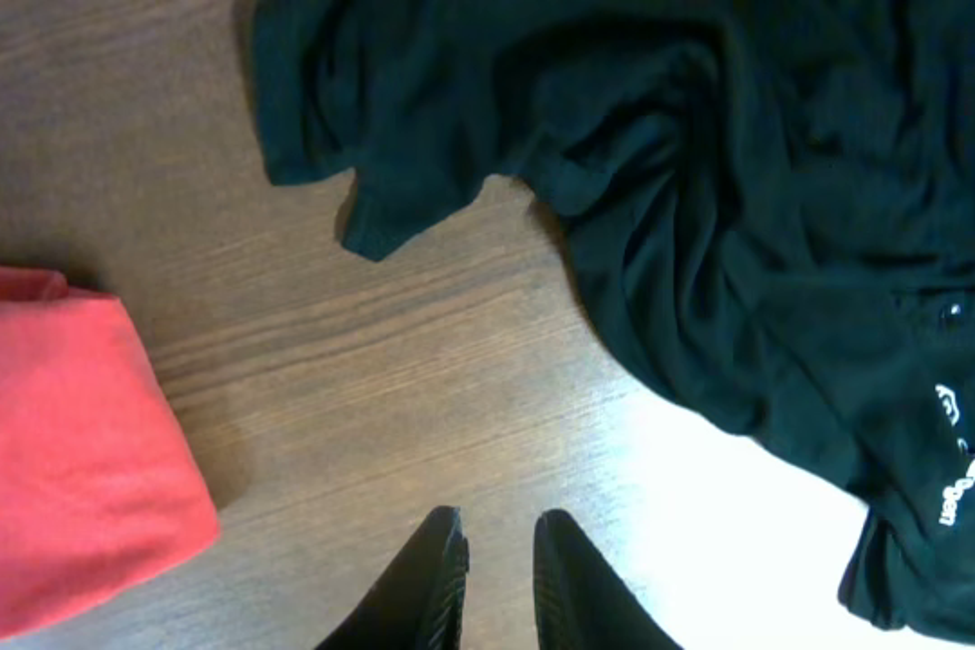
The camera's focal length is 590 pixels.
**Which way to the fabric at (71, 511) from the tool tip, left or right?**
Left

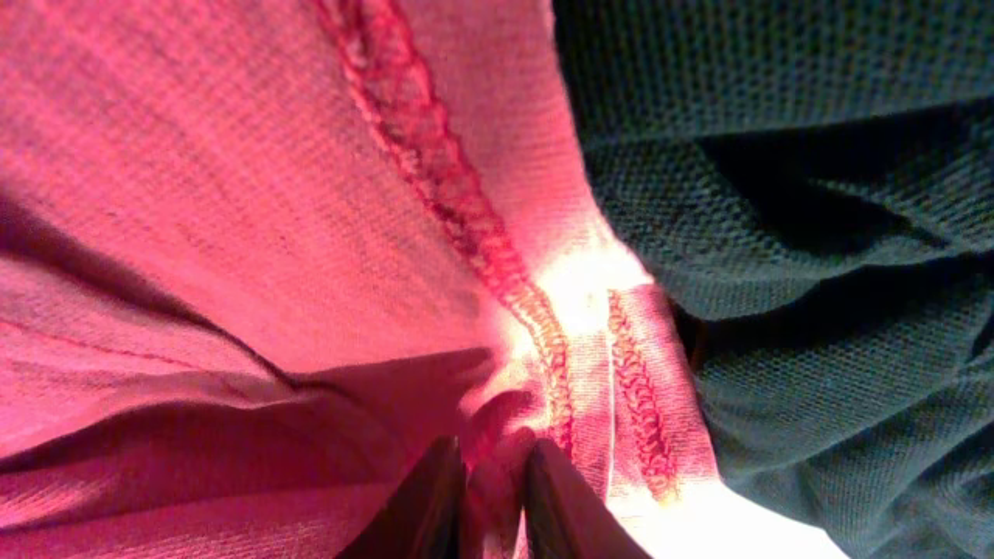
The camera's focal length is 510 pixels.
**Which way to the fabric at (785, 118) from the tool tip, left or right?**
Right

